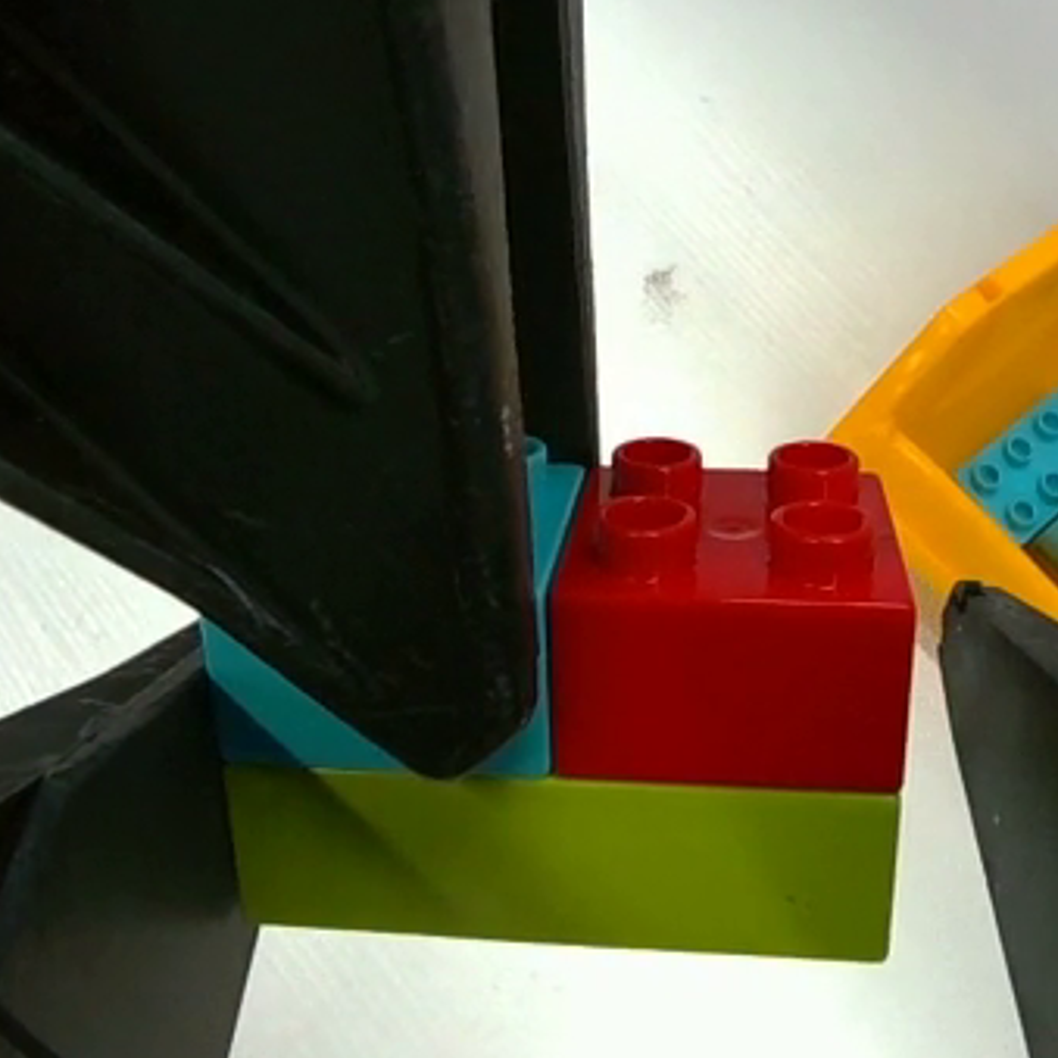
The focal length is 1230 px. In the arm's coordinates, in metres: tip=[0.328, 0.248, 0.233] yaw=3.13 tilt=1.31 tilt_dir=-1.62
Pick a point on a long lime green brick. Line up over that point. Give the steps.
Long lime green brick: at (372, 850)
Going straight down, the gripper lands at: (623, 610)
Gap right in the image: about -0.026 m
Gap up in the image: about -0.031 m
Image right, in the arm's axes = (cos(yaw), sin(yaw)) = (cos(3.13), sin(3.13)) = (-1.000, 0.012)
Image up, in the arm's axes = (-sin(yaw), cos(yaw)) = (-0.012, -1.000)
Move = gap right * image right + gap up * image up = -0.026 * (-1.000, 0.012) + (-0.031) * (-0.012, -1.000) = (0.026, 0.031) m
New position = tip + move = (0.328, 0.248) + (0.026, 0.031) = (0.354, 0.279) m
Distance to move = sqrt(0.026^2 + 0.031^2) = 0.040 m
Lined up before the move (within 0.02 m)? 0.040 >= 0.02, so no
